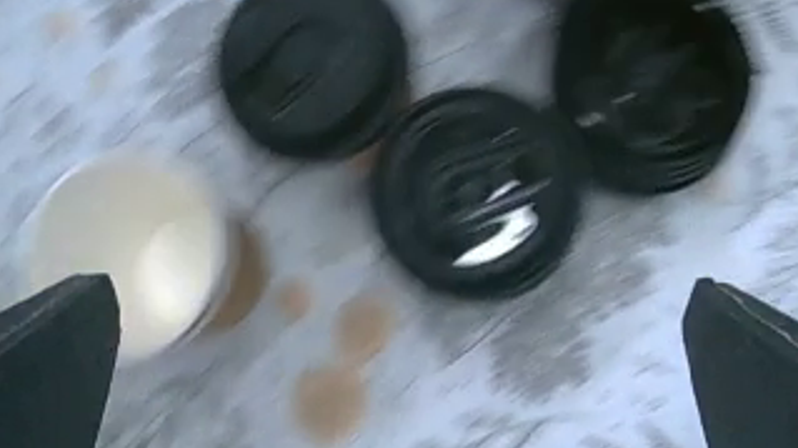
If this photo were printed and then turned round through a half circle, which side would the cup be on, left or right?
(A) left
(B) right
(B) right
If a vertical line swept across the image from left to right, which would it hit last: the cup or the black lid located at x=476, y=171?
(A) the black lid
(B) the cup
(A) the black lid
